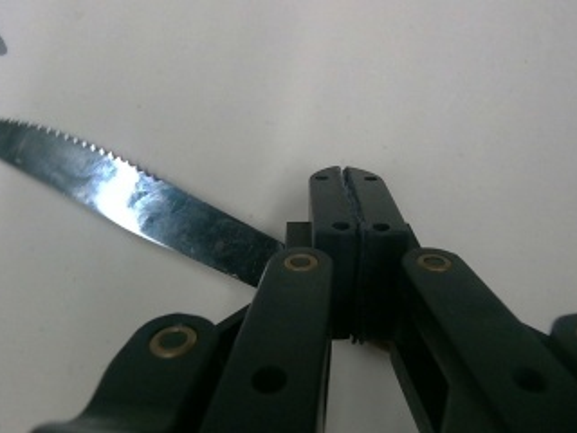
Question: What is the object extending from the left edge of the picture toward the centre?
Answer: A serrated metal knife blade.

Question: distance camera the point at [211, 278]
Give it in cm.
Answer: 10.8 cm

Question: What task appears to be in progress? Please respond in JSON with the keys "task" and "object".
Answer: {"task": "grasping or handling an object with a gripper", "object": "serrated knife"}

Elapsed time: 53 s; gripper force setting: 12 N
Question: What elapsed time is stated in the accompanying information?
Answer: The stated elapsed time is 53 s.

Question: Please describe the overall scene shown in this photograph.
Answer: A black two-jawed gripper reaches in from the bottom of the view, with its jaws closed or nearly closed near the centre. A shiny metal blade with a toothed edge extends to the left from behind the gripper. The background is a plain, pale surface with a small dark mark at the upper left edge.

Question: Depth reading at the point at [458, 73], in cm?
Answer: 11.5 cm

